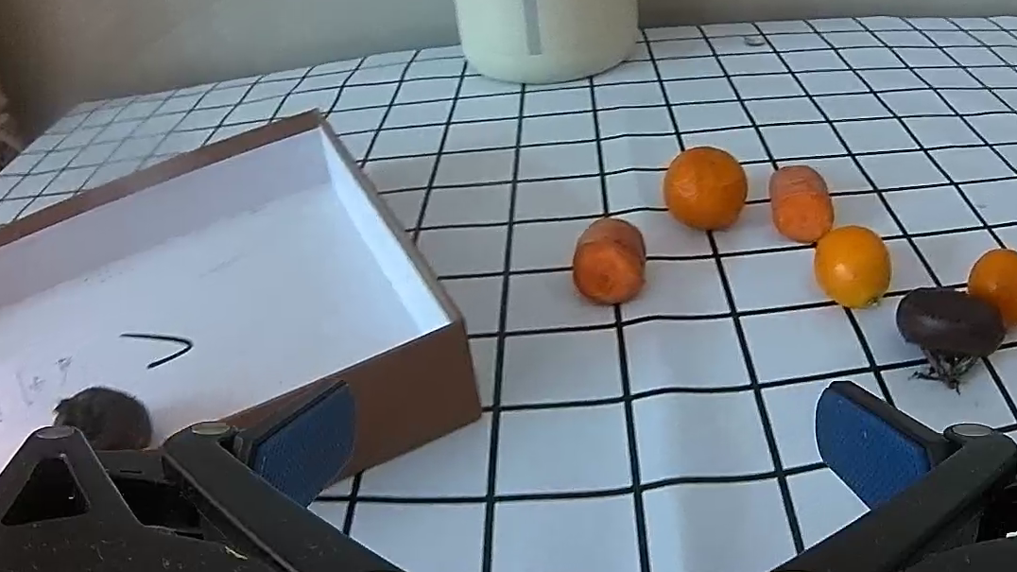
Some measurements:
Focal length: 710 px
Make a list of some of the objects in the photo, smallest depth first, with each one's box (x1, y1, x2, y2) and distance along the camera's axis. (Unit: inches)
- dark purple vegetable: [54, 388, 152, 452], 8.0 in
- dark purple vegetable: [896, 288, 1006, 388], 8.8 in
- orange fruit: [814, 225, 891, 308], 10.2 in
- orange carrot piece: [573, 218, 646, 304], 10.8 in
- orange carrot piece: [769, 165, 835, 243], 11.8 in
- orange fruit: [664, 147, 748, 231], 12.1 in

